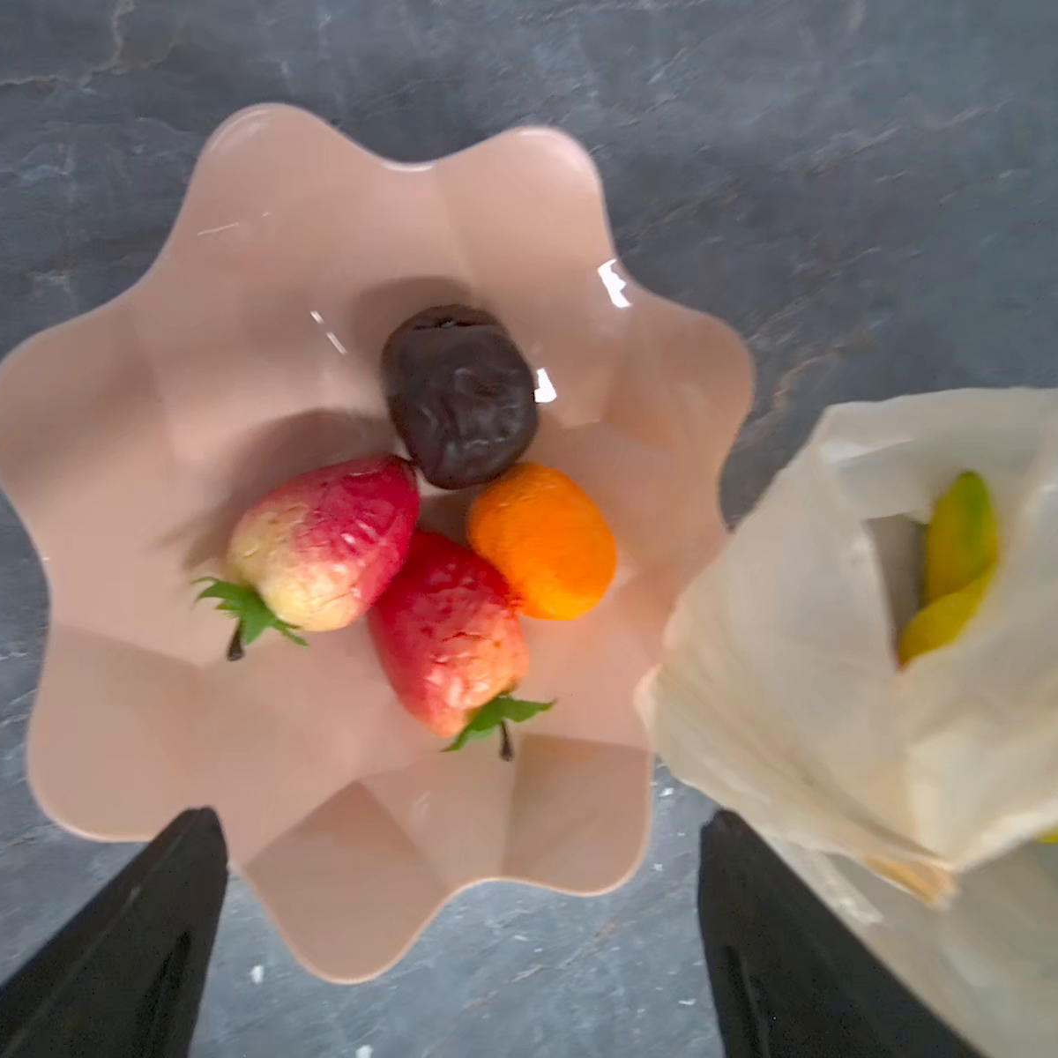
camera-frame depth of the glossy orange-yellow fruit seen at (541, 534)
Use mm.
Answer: 205 millimetres
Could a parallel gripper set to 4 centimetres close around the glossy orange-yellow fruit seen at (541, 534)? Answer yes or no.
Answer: No
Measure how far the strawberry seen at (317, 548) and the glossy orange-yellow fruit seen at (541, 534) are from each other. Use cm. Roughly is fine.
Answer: 8 centimetres
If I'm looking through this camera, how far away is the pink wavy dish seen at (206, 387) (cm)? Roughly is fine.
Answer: 20 centimetres
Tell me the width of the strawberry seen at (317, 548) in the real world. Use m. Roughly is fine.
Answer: 0.05 metres
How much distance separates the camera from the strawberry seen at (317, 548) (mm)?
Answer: 182 millimetres
